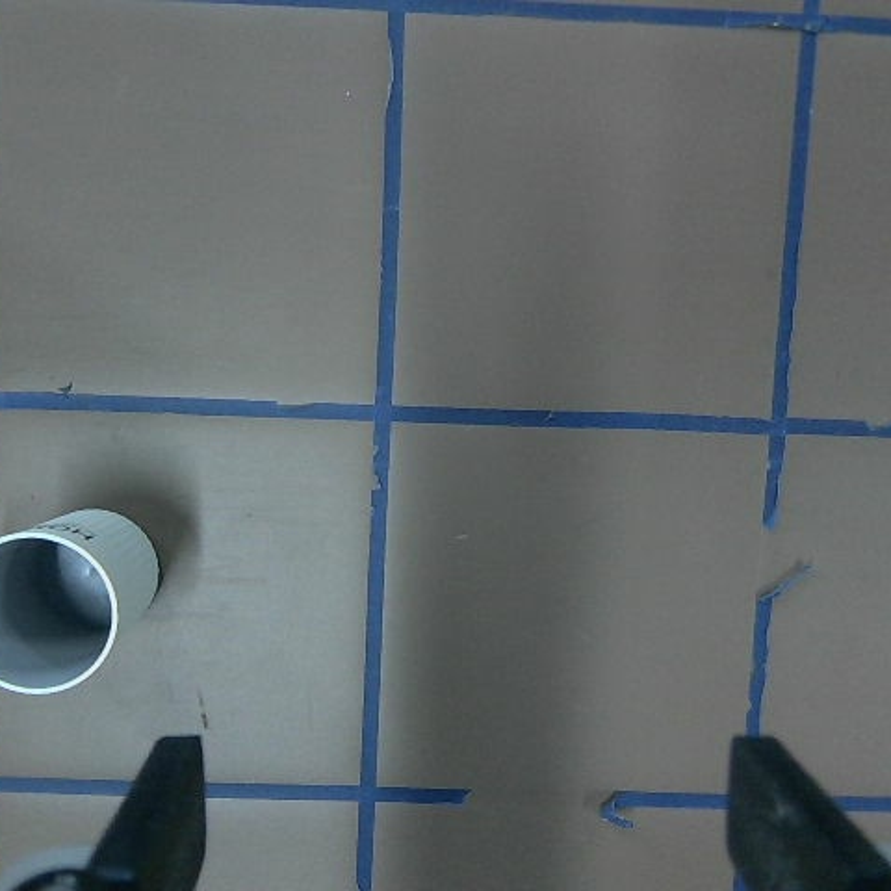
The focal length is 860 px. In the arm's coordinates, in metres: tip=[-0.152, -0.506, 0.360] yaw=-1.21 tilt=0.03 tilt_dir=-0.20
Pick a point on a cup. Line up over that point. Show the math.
Cup: pixel (36, 607)
Where the gripper would land: (404, 495)
Offset right in the picture ≈ -0.220 m
Offset up in the picture ≈ -0.062 m
Picture right, in the arm's axes = (cos(yaw), sin(yaw)) = (cos(-1.21), sin(-1.21)) = (0.353, -0.936)
Picture up, in the arm's axes = (-sin(yaw), cos(yaw)) = (0.936, 0.353)
Move = offset right × picture right + offset up × picture up = -0.220 × (0.353, -0.936) + (-0.062) × (0.936, 0.353) = (-0.136, 0.184) m
Goal = tip + move = (-0.152, -0.506) + (-0.136, 0.184) = (-0.288, -0.322) m
Distance to move = √((-0.136)² + 0.184²) = 0.229 m
Lined up to begin with (within 0.02 m)? 0.229 ≥ 0.02, so no
